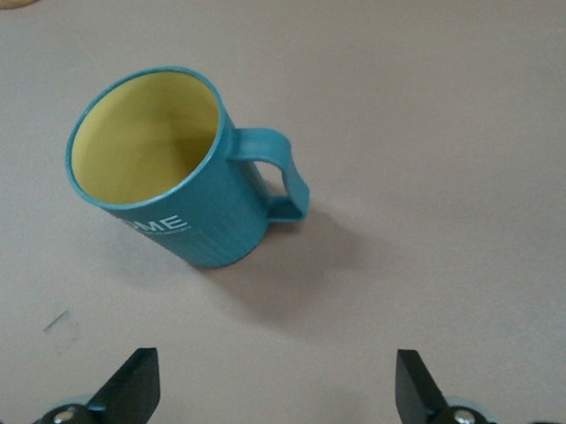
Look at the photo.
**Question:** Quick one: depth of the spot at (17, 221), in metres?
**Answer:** 0.324 m or so.

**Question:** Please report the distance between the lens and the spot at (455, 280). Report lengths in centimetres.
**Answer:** 22.1 cm, roughly.

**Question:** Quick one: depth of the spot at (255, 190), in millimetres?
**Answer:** I'd estimate 229 mm.

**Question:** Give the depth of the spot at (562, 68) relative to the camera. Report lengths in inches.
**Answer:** The spot at (562, 68) sits about 10.3 in away.

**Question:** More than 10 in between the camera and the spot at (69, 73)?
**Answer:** yep

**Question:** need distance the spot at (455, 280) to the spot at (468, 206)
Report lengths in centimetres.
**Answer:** They're about 4.7 cm apart.

